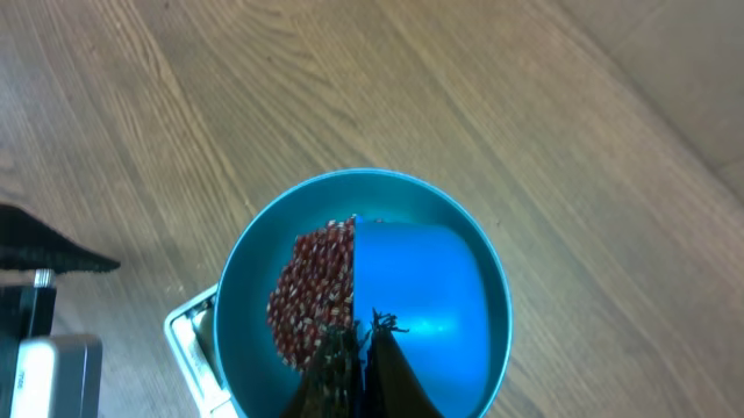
How far are you from the bowl located at (376, 193)? Measure from the fingertips. Answer in a sentence. The Euclidean distance from the gripper fingertips to the bowl located at (376, 193) is 16.2 centimetres.
